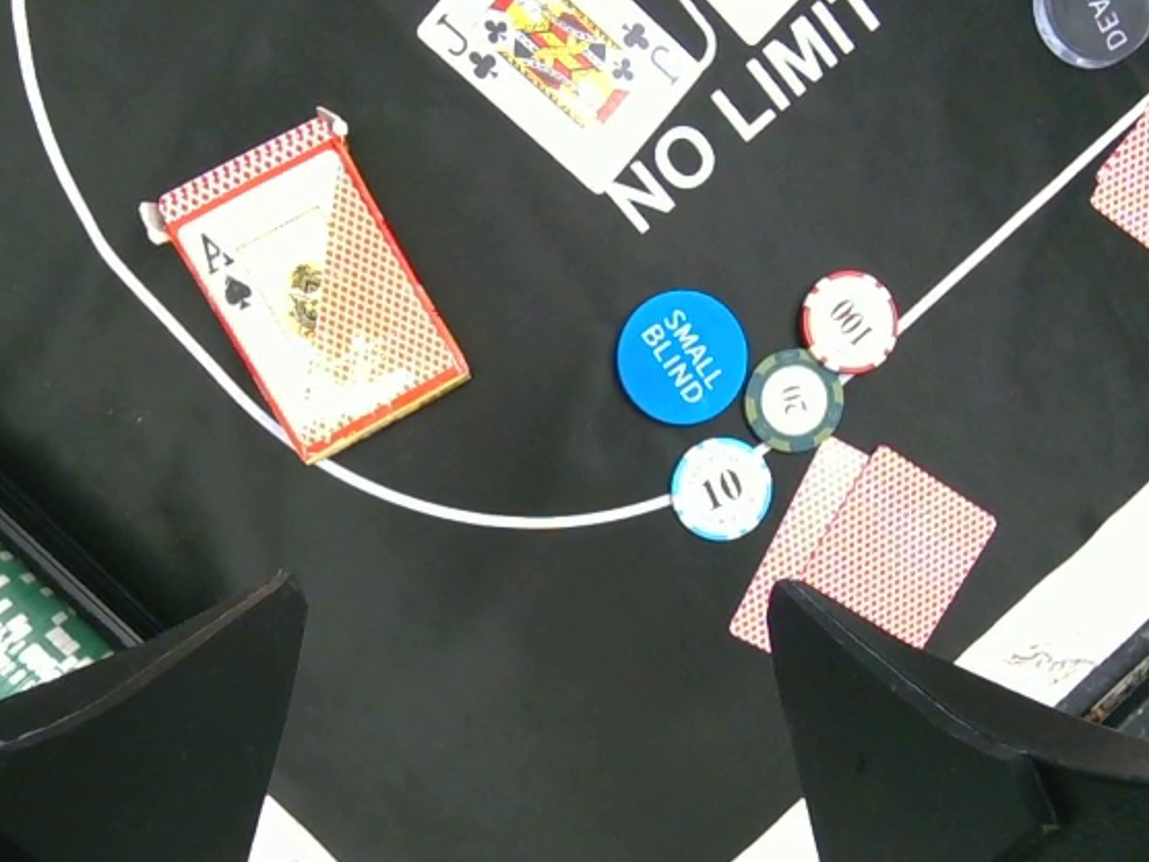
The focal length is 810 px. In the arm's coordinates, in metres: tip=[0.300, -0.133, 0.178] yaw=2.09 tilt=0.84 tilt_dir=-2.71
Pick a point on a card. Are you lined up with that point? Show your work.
Card: pixel (579, 67)
Spot straight below the gripper: (510, 530)
Gap right in the picture ≈ 0.025 m
Gap up in the picture ≈ 0.172 m
Picture right, in the arm's axes = (cos(yaw), sin(yaw)) = (cos(2.09), sin(2.09)) = (-0.496, 0.868)
Picture up, in the arm's axes = (-sin(yaw), cos(yaw)) = (-0.868, -0.496)
Move = gap right × picture right + gap up × picture up = 0.025 × (-0.496, 0.868) + 0.172 × (-0.868, -0.496) = (-0.162, -0.064) m
Target = tip + move = (0.300, -0.133) + (-0.162, -0.064) = (0.138, -0.197) m
Distance to move = √((-0.162)² + (-0.064)²) = 0.174 m
Lined up (within 0.02 m)? 0.174 ≥ 0.02, so no
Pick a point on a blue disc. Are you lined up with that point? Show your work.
Blue disc: pixel (680, 352)
Spot straight below the gripper: (510, 530)
Gap right in the picture ≈ 0.064 m
Gap up in the picture ≈ 0.068 m
Picture right, in the arm's axes = (cos(yaw), sin(yaw)) = (cos(2.09), sin(2.09)) = (-0.496, 0.868)
Picture up, in the arm's axes = (-sin(yaw), cos(yaw)) = (-0.868, -0.496)
Move = gap right × picture right + gap up × picture up = 0.064 × (-0.496, 0.868) + 0.068 × (-0.868, -0.496) = (-0.091, 0.022) m
Target = tip + move = (0.300, -0.133) + (-0.091, 0.022) = (0.209, -0.111) m
Distance to move = √((-0.091)² + 0.022²) = 0.094 m
Lined up (within 0.02 m)? 0.094 ≥ 0.02, so no
